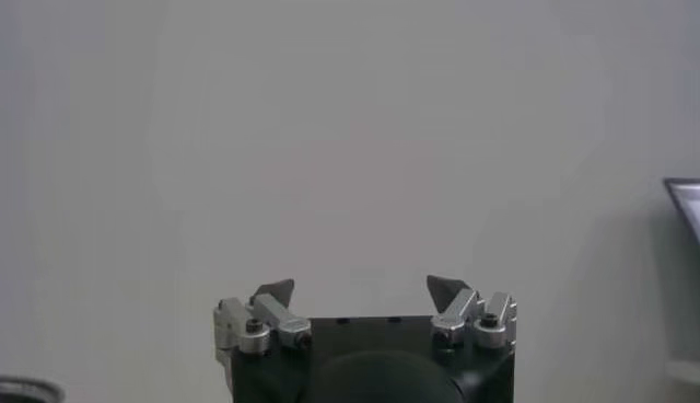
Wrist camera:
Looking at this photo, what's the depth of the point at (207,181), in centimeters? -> 49.6 centimeters
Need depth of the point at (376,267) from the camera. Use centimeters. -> 49.7 centimeters
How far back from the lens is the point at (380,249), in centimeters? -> 50.2 centimeters
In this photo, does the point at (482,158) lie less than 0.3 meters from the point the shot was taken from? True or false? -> False
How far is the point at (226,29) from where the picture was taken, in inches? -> 20.8 inches
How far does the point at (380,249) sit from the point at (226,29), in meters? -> 0.391 meters
